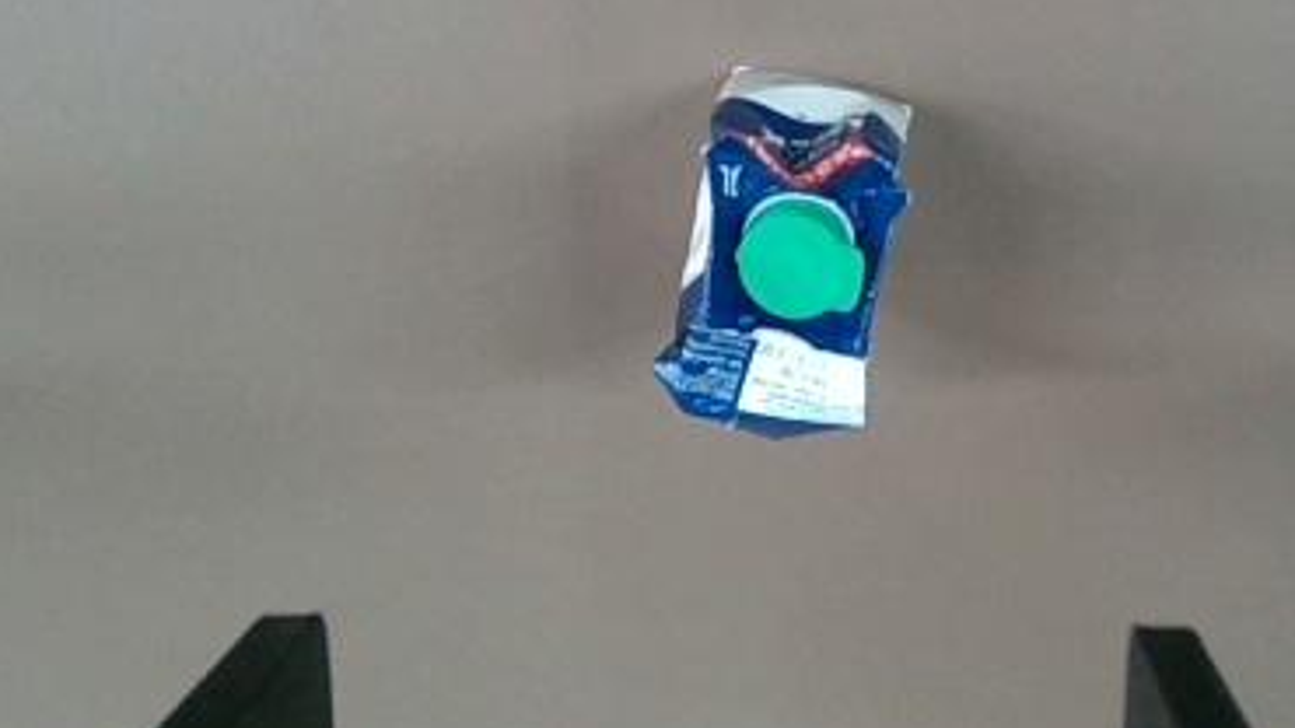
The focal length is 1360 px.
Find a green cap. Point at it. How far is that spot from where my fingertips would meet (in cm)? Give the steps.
Where the fingertips would meet: at (741, 659), depth ≈ 16.4 cm
Green cap: at (803, 267), depth ≈ 37.1 cm
Forward = object depth - fingertip depth = 37.1 - 16.4 = 20.7 cm
Right of the fingertips ≈ 0.3 cm
Down from the fingertips ≈ -3.2 cm
Total distance = sqrt(forward^2 + right^2 + down^2) = sqrt(20.7^2 + 0.3^2 + (-3.2)^2) = 20.9 cm
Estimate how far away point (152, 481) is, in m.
0.598
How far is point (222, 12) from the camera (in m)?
0.557
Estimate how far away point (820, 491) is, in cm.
58.6
